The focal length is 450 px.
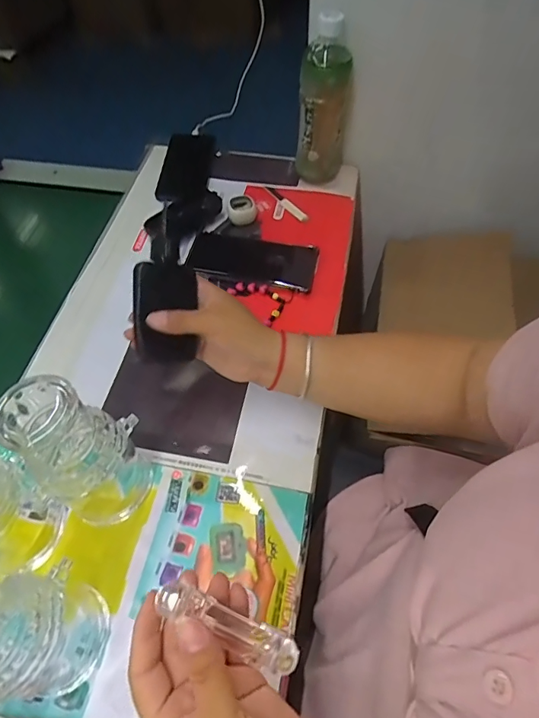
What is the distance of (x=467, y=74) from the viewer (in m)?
0.400

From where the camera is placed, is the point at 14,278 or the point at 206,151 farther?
the point at 14,278

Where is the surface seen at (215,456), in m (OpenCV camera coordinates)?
(-0.054, 0.098, 0.452)

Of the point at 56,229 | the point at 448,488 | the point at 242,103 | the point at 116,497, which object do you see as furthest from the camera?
the point at 242,103

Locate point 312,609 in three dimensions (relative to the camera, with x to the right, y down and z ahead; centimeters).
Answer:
(4.6, 27.1, 48.7)

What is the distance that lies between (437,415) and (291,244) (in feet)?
0.998

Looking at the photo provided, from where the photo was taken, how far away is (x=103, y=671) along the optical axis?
356mm

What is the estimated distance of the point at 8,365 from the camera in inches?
37.54

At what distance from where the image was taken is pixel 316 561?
1.706ft

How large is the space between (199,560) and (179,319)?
21.4 cm

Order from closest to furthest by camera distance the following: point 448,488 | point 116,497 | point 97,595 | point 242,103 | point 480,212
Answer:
point 97,595 → point 116,497 → point 448,488 → point 480,212 → point 242,103

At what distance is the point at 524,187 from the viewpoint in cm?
60.7

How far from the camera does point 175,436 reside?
0.463 meters

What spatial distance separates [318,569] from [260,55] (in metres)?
0.886

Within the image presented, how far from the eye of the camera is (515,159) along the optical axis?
54.8 centimetres

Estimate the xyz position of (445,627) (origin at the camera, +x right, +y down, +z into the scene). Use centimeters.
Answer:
(10.4, 15.8, 26.7)

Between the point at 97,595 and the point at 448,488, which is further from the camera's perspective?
the point at 448,488

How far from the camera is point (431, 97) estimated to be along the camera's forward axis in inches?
19.27

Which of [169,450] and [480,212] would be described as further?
[480,212]

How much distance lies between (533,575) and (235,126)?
1.092 meters

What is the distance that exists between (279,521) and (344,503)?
0.156m

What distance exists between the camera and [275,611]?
376 mm

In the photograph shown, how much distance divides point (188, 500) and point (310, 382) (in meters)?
0.162
